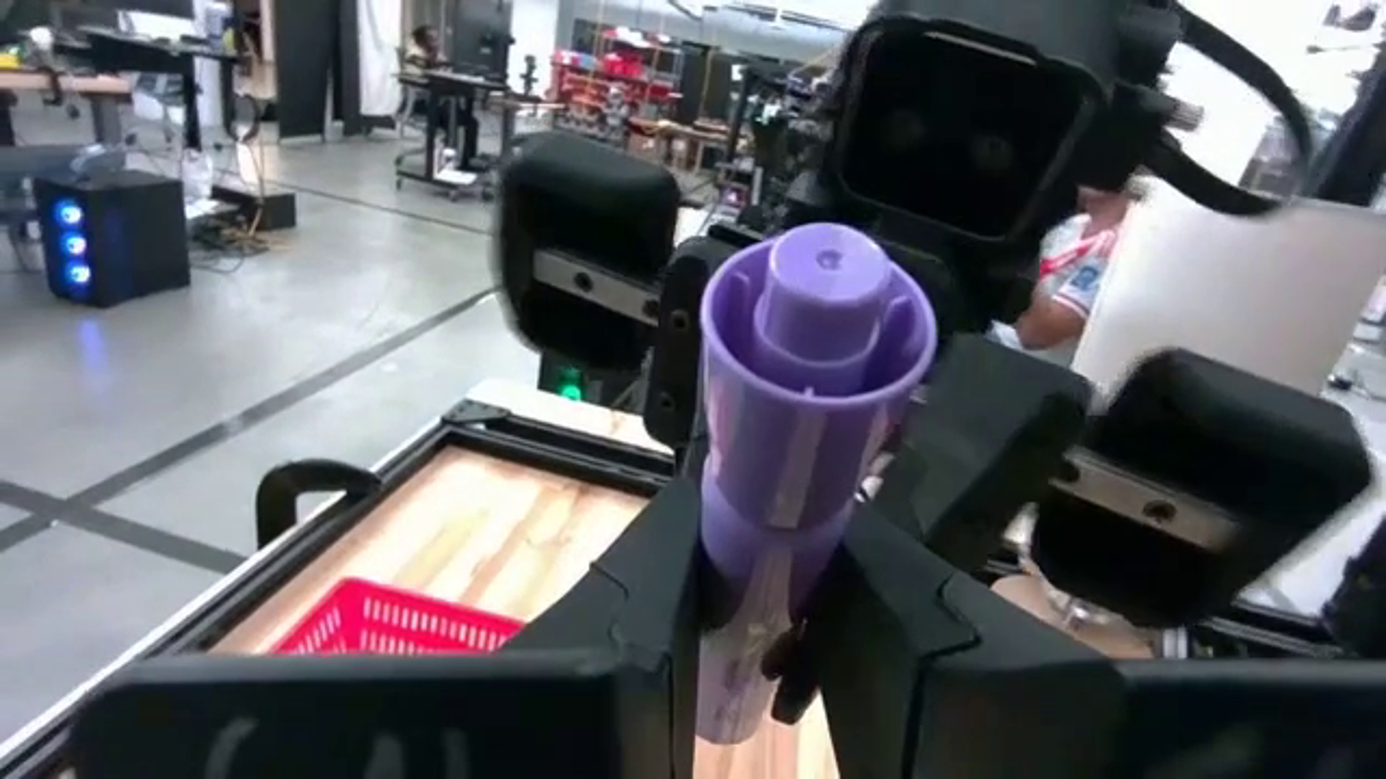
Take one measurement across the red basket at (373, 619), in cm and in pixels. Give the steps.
Real size ≈ 13.1 cm
Edges: (309, 615), (512, 618)
Size in the image = √((512 − 309)² + (618 − 615)²) = 203 px
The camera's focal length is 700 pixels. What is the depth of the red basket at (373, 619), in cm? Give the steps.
Distance = focal length × real size / size in the image = 700 × 13.1 / 203 = 45.2 cm
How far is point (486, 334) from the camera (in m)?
3.475
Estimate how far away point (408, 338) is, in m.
3.219
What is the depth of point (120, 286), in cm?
296.0
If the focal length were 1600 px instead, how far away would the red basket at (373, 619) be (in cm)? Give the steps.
Distance = focal length × real size / size in the image = 1600 × 13.1 / 203 = 103.3 cm
